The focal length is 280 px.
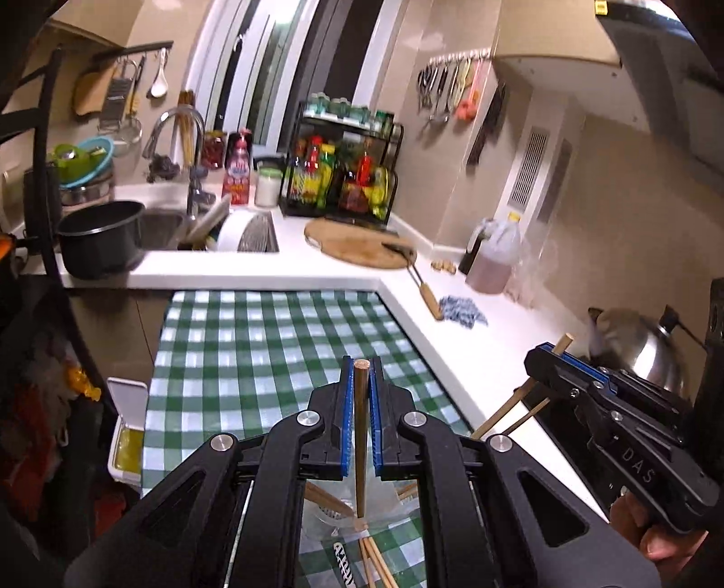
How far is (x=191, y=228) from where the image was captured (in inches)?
28.37

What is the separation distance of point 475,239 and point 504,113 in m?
0.42

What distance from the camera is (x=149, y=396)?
295mm

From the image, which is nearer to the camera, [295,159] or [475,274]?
[475,274]

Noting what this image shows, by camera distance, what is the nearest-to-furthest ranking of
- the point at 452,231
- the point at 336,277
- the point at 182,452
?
1. the point at 182,452
2. the point at 336,277
3. the point at 452,231

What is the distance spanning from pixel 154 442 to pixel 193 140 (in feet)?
3.32

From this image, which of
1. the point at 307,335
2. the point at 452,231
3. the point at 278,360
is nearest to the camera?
the point at 278,360

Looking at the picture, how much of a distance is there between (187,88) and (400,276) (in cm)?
106.1

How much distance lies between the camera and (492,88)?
575 millimetres

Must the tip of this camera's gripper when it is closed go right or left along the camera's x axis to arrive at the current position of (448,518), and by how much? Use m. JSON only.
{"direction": "right", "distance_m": 0.018}

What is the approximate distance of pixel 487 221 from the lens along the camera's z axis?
0.77m

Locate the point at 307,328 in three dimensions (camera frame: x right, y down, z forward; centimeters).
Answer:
(-10.7, 6.7, 52.8)

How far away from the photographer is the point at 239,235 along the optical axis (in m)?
0.64

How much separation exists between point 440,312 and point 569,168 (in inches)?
27.43

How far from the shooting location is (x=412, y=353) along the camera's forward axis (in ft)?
1.78

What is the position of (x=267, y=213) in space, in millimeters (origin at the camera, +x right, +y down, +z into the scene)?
(-330, -279, 901)

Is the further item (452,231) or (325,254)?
(452,231)

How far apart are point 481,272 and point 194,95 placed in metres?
1.23

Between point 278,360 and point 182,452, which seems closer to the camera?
point 182,452

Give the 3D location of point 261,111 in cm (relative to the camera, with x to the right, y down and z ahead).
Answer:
(-40.6, -73.2, 88.7)

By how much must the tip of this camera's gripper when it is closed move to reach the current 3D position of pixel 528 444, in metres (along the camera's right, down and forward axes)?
(0.253, 0.195, 0.192)

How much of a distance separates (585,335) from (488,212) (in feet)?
1.68

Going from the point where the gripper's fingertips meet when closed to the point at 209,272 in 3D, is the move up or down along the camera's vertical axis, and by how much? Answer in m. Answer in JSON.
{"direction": "up", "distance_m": 0.081}

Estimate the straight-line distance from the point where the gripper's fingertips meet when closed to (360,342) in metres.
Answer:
0.41

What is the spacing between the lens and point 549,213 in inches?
29.07

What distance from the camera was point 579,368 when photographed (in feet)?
0.36

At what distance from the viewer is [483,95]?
0.58 metres
